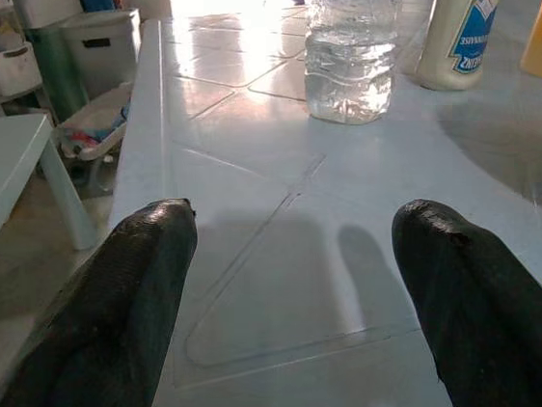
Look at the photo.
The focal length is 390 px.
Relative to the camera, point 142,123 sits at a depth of 28.6 centimetres.
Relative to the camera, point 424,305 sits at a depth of 8.6 centimetres.
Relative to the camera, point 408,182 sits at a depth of 20.5 centimetres.
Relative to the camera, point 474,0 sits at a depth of 26.9 centimetres.
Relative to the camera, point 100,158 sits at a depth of 120.0 centimetres.
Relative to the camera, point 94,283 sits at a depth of 6.3 centimetres.
